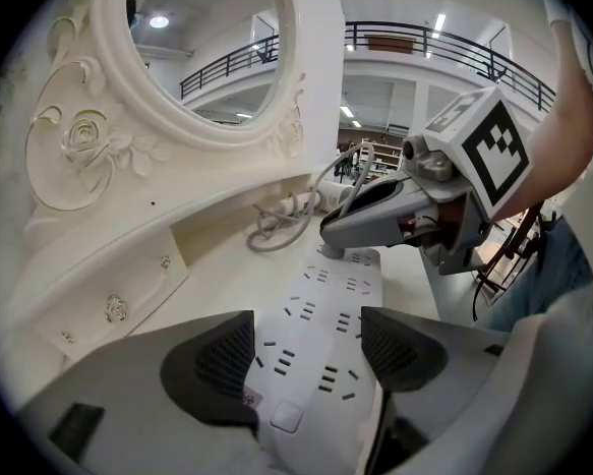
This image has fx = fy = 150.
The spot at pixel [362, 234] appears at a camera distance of 126 mm.
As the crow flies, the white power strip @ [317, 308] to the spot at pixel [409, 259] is 188 mm.
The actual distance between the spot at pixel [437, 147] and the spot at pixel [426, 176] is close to 27 mm.
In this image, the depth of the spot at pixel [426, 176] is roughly 94 mm.
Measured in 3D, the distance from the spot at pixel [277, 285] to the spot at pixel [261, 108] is 451 mm.
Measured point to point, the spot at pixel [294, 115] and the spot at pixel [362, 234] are 509 mm apart.
